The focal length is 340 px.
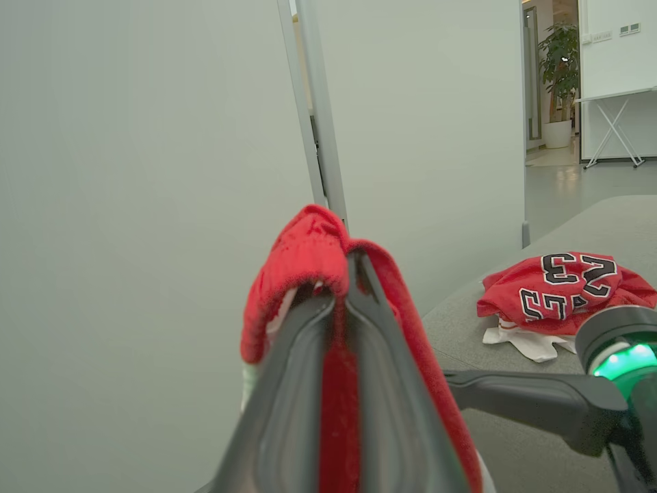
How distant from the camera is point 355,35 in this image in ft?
2.357

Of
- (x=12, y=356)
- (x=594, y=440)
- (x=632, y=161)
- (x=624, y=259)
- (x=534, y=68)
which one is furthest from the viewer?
(x=534, y=68)

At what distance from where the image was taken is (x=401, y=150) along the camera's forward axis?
85.3cm

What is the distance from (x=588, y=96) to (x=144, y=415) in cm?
405.9

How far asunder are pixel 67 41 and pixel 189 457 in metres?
0.702

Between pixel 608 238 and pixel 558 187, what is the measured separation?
2.454m

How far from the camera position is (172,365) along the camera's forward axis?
578mm

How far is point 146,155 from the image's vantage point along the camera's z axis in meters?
0.513

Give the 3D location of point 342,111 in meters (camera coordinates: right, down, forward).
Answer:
(0.032, -0.296, 0.727)

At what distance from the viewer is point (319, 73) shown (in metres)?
0.672

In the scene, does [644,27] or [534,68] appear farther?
[534,68]

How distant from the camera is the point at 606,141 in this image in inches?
120.01

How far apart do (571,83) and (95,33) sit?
4989 mm

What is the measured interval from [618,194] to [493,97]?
1864 mm

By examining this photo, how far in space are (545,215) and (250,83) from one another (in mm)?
2212

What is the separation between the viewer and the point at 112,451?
53.5cm

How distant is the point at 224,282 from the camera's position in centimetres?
62.0

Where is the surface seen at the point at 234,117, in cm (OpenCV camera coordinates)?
(-16.6, -23.0, 58.8)

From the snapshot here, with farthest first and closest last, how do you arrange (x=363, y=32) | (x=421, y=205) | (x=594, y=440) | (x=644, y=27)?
(x=644, y=27)
(x=421, y=205)
(x=363, y=32)
(x=594, y=440)

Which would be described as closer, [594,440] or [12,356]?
[594,440]

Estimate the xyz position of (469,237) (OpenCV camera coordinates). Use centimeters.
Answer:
(46.4, -2.9, 109.7)

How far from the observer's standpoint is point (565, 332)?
435 millimetres
